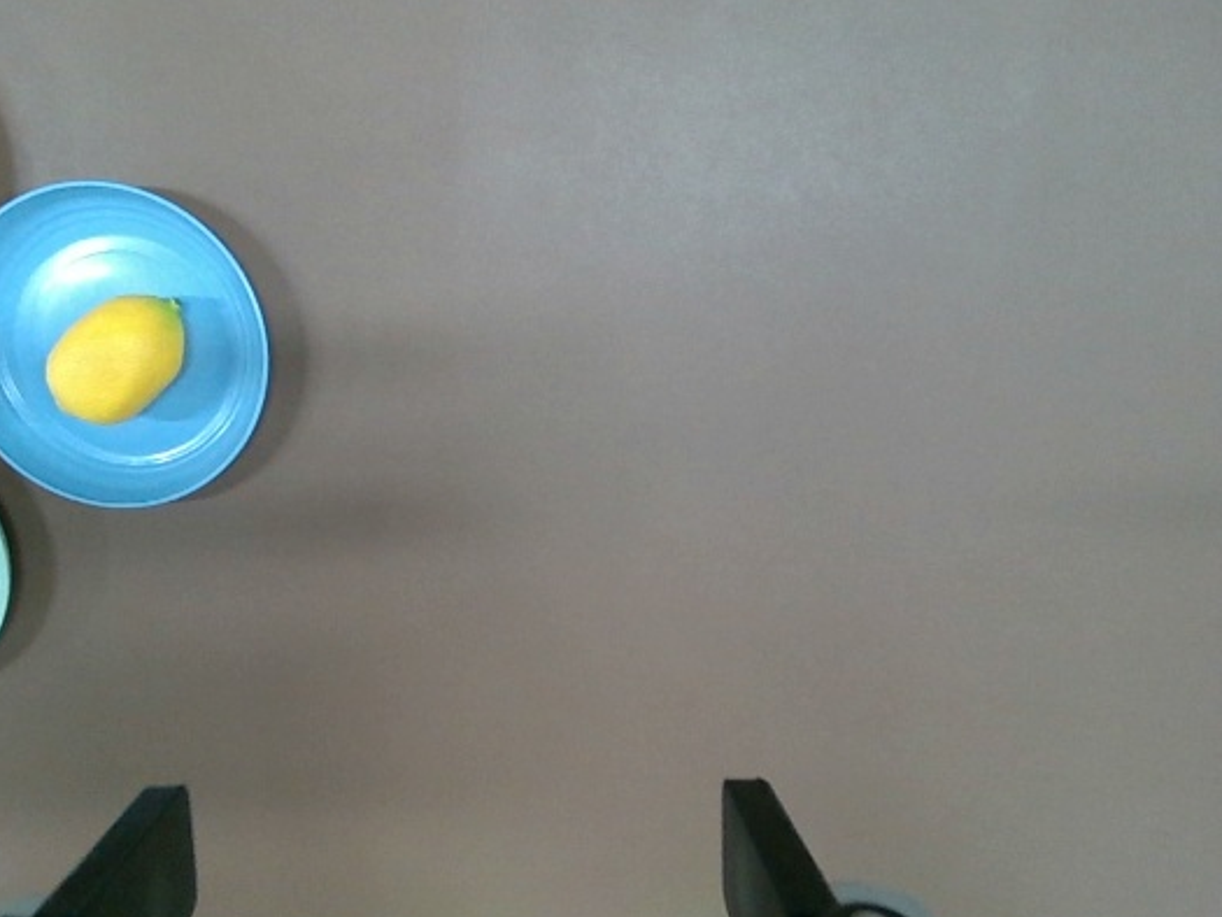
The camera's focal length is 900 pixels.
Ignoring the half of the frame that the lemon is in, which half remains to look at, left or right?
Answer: Right
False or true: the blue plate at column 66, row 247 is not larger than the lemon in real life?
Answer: False
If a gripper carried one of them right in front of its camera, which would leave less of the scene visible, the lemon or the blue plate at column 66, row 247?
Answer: The blue plate
